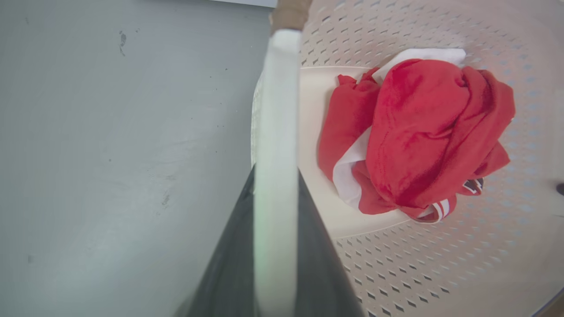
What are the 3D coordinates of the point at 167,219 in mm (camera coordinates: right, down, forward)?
(-207, 124, 392)

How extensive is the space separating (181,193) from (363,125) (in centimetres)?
33.5

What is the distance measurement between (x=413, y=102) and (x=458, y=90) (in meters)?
0.040

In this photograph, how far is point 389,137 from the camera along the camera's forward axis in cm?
20.2

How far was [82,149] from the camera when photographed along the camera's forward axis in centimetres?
36.9

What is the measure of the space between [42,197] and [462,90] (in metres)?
0.612

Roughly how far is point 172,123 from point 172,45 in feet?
0.490

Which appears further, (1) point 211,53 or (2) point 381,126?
(1) point 211,53

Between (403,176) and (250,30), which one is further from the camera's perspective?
(250,30)

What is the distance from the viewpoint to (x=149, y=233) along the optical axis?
1.265ft

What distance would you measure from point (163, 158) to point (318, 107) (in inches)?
11.64

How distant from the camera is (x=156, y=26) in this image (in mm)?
390

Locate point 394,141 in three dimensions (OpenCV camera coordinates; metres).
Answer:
(0.109, -0.010, 0.204)

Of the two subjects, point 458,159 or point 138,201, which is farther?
point 138,201

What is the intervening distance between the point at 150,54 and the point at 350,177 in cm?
41.1

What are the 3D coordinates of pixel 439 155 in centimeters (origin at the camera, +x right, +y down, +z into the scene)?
(15.2, 0.3, 20.2)

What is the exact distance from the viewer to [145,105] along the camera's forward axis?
1.294 ft

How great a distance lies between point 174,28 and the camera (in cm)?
39.8

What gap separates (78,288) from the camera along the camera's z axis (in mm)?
357

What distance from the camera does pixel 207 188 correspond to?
40.4cm

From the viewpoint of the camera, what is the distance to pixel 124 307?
0.377 m
